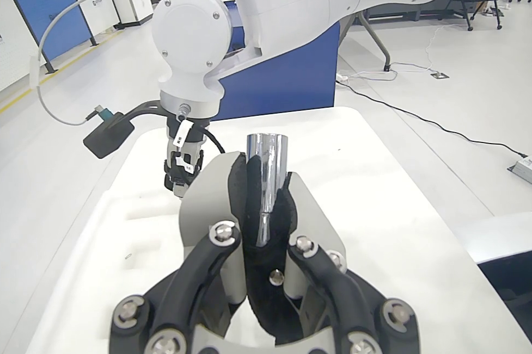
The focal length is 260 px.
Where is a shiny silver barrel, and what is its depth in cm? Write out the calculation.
Pixel: (269, 146)
Edge pixels: (267, 133), (267, 242)
Size in pixels = 242 - 133 = 109 px
Actual size ~ 5.3 cm
Distance from the camera = focal length * actual size / size in pixels = 260 * 5.3 / 109 = 12.6 cm
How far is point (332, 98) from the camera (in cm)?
74.9
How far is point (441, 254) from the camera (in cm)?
35.3
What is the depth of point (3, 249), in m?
1.222
